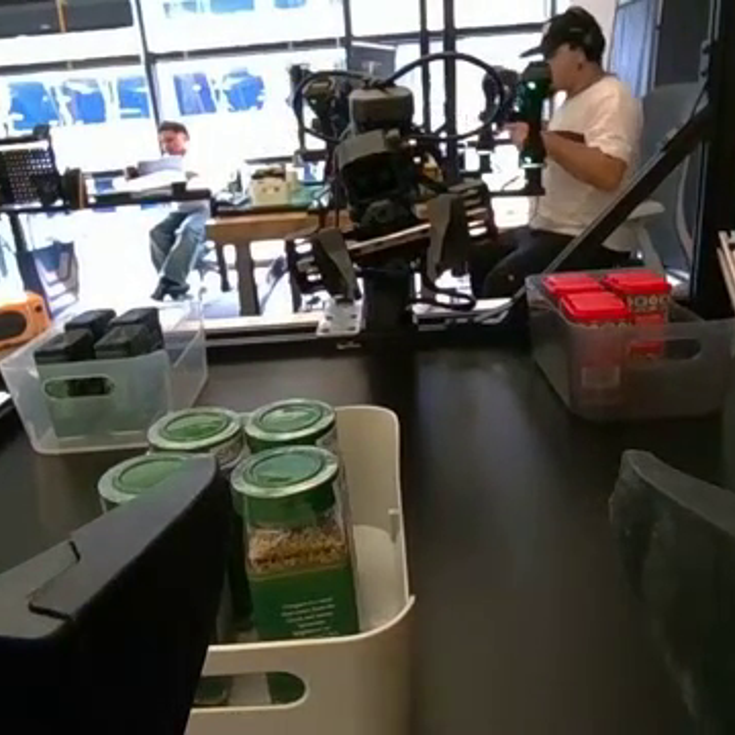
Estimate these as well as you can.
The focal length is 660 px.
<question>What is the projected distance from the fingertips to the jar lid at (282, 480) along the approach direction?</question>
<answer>13.4 cm.</answer>
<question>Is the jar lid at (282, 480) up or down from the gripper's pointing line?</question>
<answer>Down.</answer>
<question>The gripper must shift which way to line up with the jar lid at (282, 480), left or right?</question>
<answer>Left.</answer>
